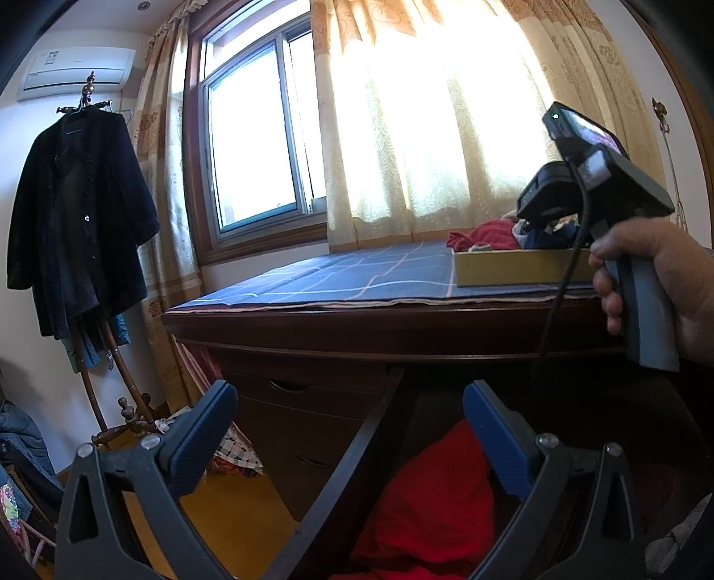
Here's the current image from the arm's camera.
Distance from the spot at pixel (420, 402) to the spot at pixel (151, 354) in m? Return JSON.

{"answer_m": 1.364}

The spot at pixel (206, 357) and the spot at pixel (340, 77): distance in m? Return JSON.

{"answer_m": 0.876}

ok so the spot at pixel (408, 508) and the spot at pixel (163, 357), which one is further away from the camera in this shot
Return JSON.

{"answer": "spot at pixel (163, 357)"}

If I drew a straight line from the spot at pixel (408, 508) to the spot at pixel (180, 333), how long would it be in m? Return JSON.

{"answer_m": 0.405}

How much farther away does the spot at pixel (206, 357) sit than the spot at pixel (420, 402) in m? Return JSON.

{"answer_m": 0.156}

